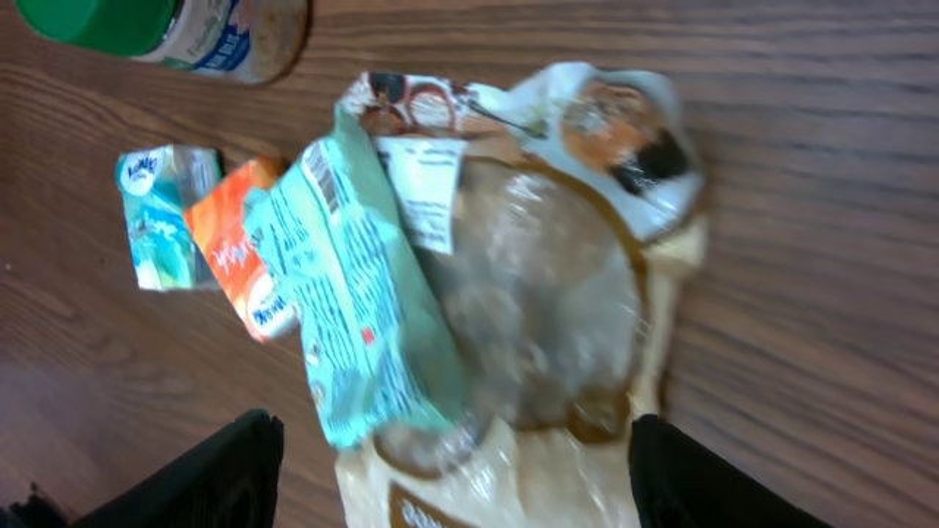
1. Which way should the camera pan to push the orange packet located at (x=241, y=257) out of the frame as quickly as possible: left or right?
Right.
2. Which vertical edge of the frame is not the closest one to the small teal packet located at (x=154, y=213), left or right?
Right.
